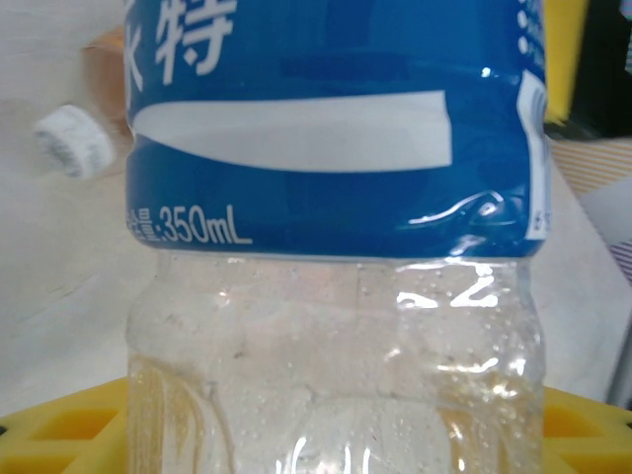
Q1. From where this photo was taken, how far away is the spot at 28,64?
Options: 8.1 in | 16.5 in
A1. 8.1 in

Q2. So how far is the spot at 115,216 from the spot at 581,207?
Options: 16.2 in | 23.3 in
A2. 23.3 in

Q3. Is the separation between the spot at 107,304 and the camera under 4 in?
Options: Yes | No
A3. No

